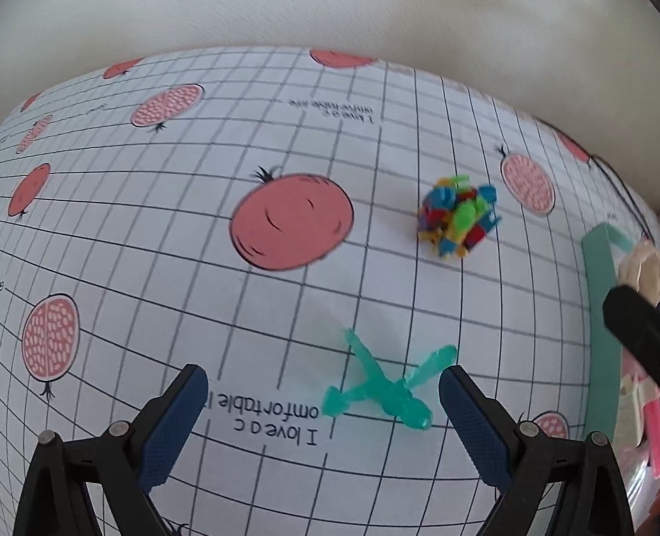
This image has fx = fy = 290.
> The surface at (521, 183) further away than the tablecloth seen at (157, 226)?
Yes
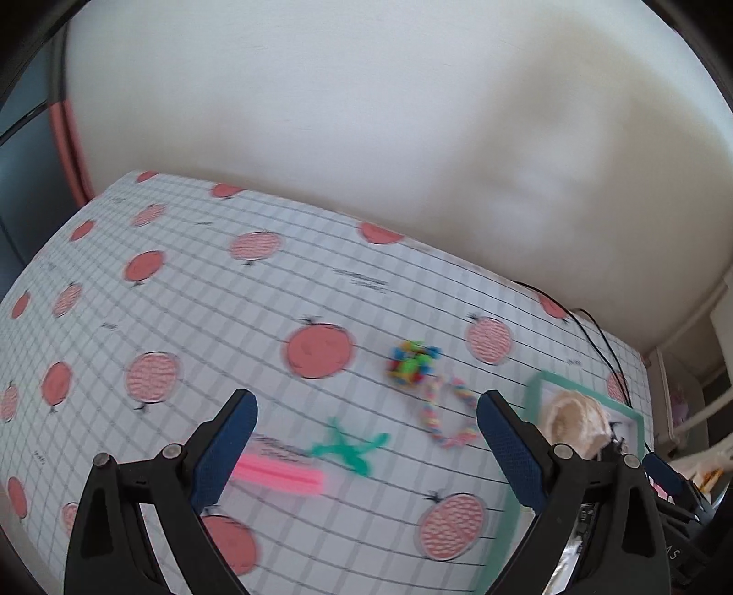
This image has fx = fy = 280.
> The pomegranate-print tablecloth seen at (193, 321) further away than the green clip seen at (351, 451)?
Yes
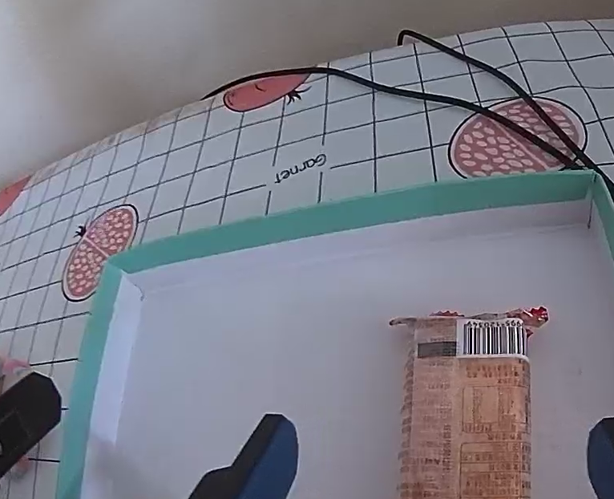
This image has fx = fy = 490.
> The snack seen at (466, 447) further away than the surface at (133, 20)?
No
